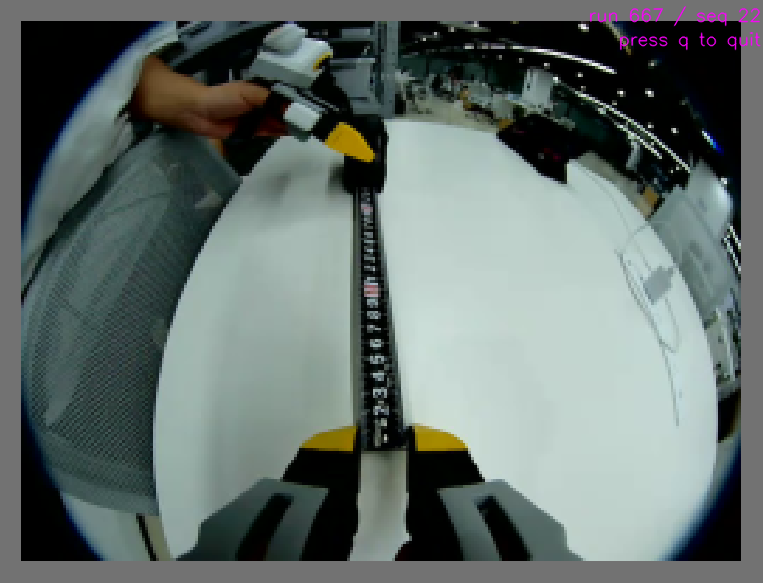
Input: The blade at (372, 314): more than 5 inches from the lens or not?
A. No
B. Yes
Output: B
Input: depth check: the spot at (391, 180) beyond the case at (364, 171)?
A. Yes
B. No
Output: A
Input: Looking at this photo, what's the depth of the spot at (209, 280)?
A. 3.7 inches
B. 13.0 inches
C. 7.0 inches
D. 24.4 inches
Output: C
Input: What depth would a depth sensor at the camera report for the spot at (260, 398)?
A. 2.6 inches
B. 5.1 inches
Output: B
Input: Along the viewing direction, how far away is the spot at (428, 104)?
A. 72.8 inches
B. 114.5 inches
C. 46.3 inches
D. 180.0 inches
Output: B
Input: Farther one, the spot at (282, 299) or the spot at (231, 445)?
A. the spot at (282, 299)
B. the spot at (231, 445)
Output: A
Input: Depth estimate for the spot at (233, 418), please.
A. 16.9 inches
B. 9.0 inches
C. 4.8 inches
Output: C
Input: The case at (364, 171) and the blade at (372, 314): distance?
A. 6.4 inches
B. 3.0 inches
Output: A
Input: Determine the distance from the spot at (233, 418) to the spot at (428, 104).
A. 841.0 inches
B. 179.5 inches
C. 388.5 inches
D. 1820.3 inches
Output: B
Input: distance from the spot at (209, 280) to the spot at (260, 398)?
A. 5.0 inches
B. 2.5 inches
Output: A
